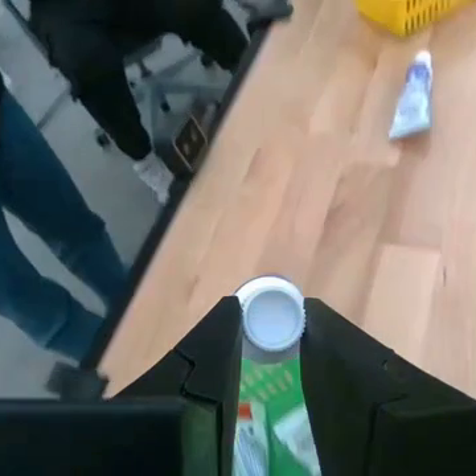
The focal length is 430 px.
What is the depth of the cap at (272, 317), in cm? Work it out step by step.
True span ≈ 2.0 cm
Edges: (266, 275), (278, 360)
Span in pixels = √((278 - 266)² + (360 - 275)²) = 86 px
Depth = focal length × true span / span in pixels = 430 × 2.0 / 86 = 10.0 cm
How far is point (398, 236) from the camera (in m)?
0.332
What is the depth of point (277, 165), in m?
0.416
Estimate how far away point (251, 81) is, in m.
0.501
